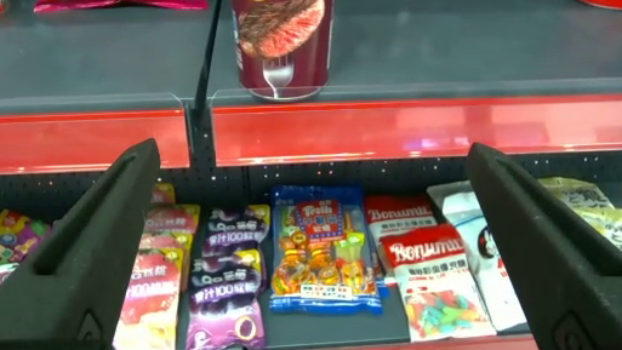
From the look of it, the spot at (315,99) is 26.8 cm from the camera.
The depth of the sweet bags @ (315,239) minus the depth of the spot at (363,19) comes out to 26.1 cm.
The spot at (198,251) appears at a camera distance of 63.9 cm.
